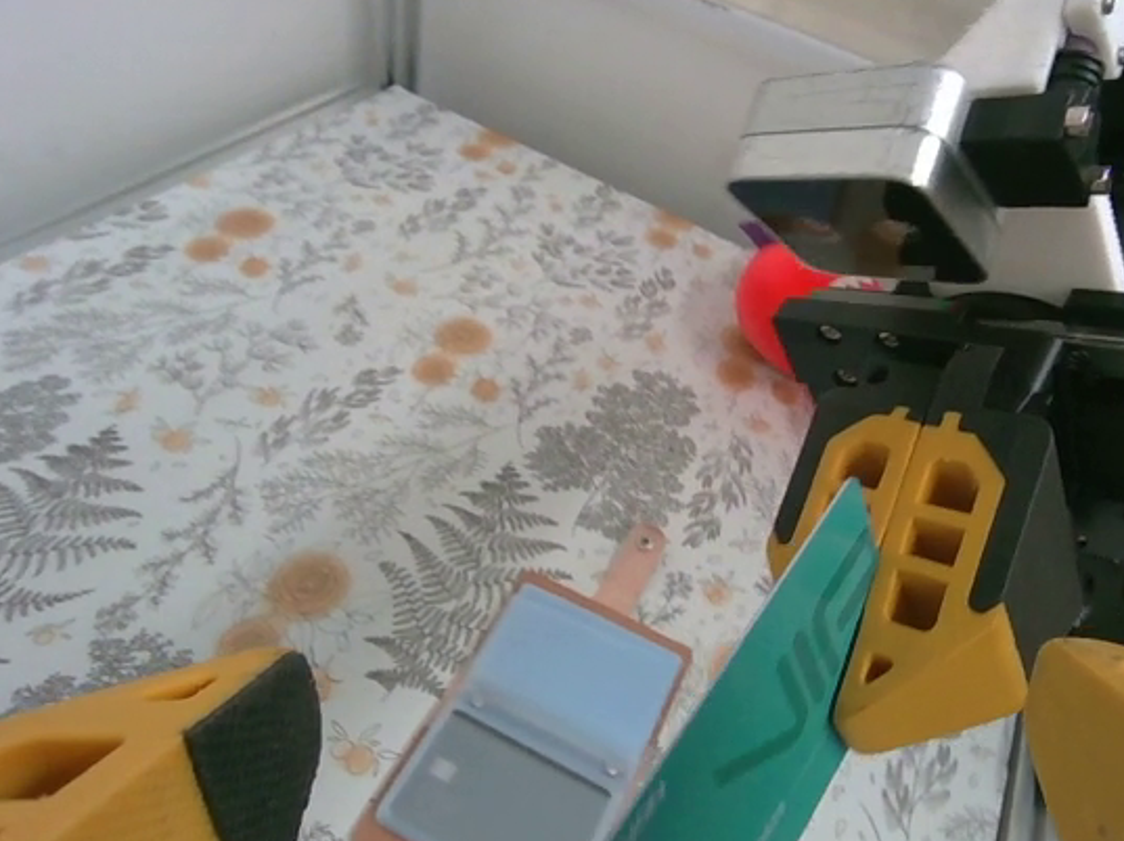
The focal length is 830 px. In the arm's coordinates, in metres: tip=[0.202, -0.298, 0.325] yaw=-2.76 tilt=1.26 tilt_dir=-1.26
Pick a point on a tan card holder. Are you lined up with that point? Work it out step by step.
Tan card holder: at (645, 555)
Spot straight below the gripper: (618, 801)
Offset right in the image ~ 0.055 m
Offset up in the image ~ 0.239 m
Image right, in the arm's axes = (cos(yaw), sin(yaw)) = (cos(-2.76), sin(-2.76)) = (-0.928, -0.372)
Image up, in the arm's axes = (-sin(yaw), cos(yaw)) = (0.372, -0.928)
Move = offset right * image right + offset up * image up = 0.055 * (-0.928, -0.372) + 0.239 * (0.372, -0.928) = (0.038, -0.242) m
Target = tip + move = (0.202, -0.298) + (0.038, -0.242) = (0.240, -0.540) m
Distance to move = sqrt(0.038**2 + (-0.242)**2) = 0.245 m
Lined up (within 0.02 m)? 0.245 >= 0.02, so no
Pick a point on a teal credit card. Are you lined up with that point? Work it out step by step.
Teal credit card: at (771, 716)
Spot straight below the gripper: (618, 801)
Offset right in the image ~ 0.027 m
Offset up in the image ~ 0.018 m
Image right, in the arm's axes = (cos(yaw), sin(yaw)) = (cos(-2.76), sin(-2.76)) = (-0.928, -0.372)
Image up, in the arm's axes = (-sin(yaw), cos(yaw)) = (0.372, -0.928)
Move = offset right * image right + offset up * image up = 0.027 * (-0.928, -0.372) + 0.018 * (0.372, -0.928) = (-0.018, -0.027) m
Target = tip + move = (0.202, -0.298) + (-0.018, -0.027) = (0.184, -0.325) m
Distance to move = sqrt((-0.018)**2 + (-0.027)**2) = 0.032 m
Lined up (within 0.02 m)? 0.032 >= 0.02, so no
